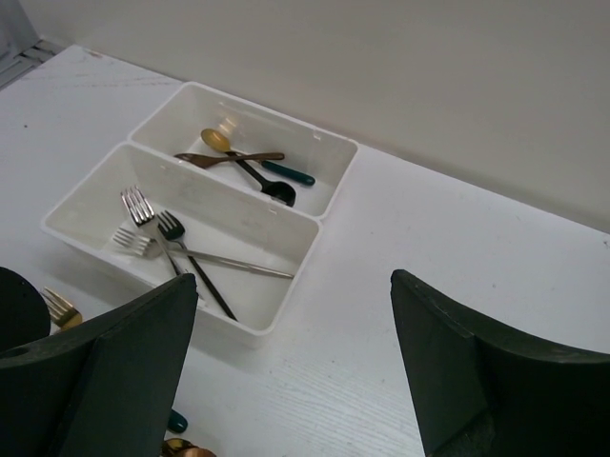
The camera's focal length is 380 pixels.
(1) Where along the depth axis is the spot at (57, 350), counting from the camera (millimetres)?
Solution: 74 mm
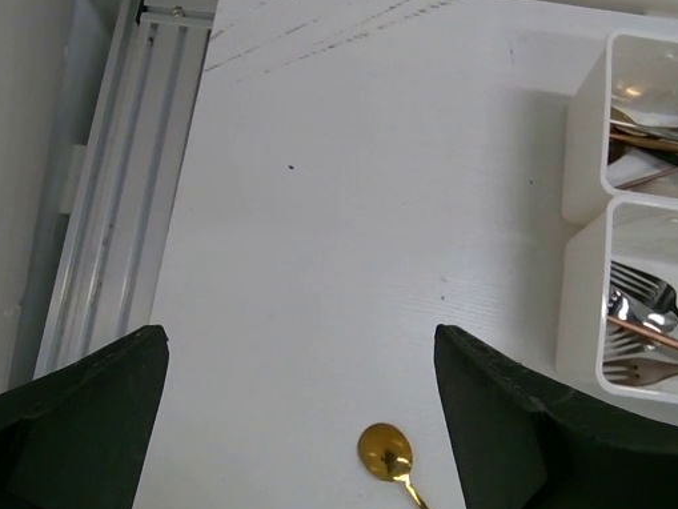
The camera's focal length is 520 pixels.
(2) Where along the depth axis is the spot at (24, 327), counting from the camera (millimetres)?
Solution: 483 mm
